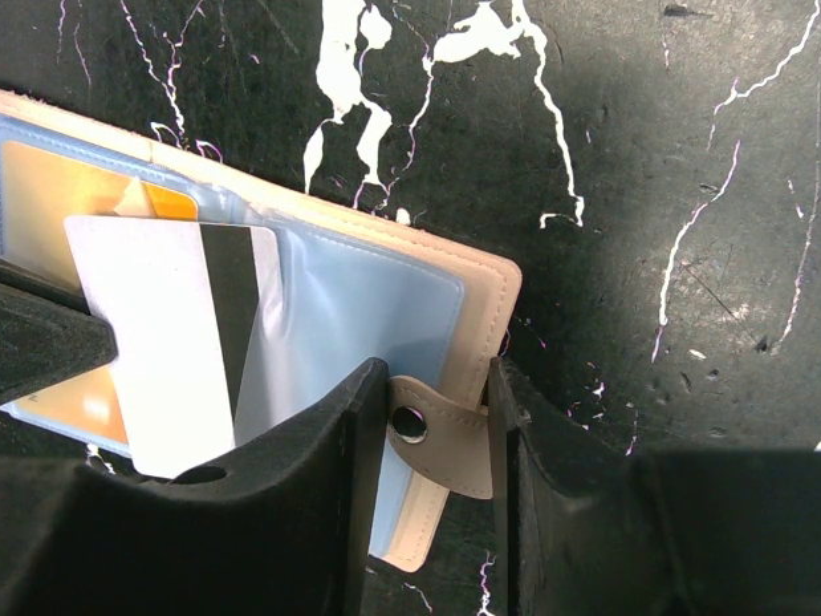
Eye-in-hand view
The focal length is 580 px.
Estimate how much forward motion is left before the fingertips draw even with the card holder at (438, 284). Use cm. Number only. 1.3
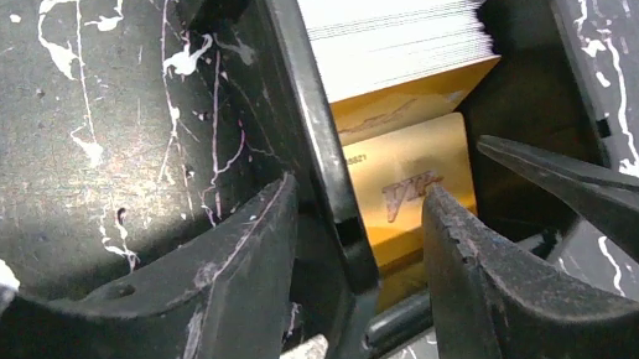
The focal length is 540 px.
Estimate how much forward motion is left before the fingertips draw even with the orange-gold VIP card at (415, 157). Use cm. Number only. 5.9
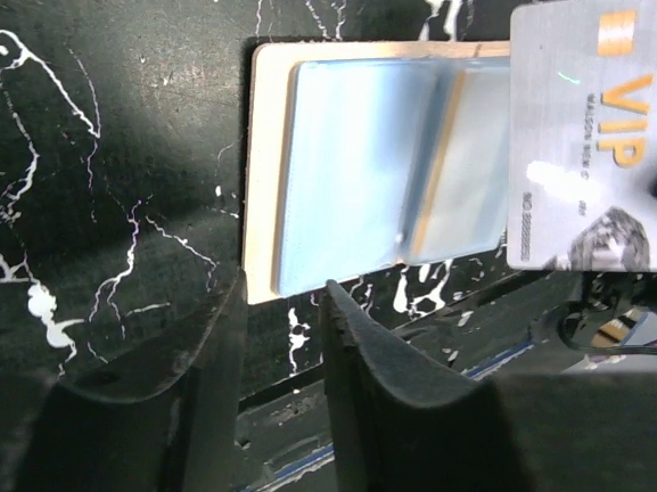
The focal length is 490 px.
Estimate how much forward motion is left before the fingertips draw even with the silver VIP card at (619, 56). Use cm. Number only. 3.9
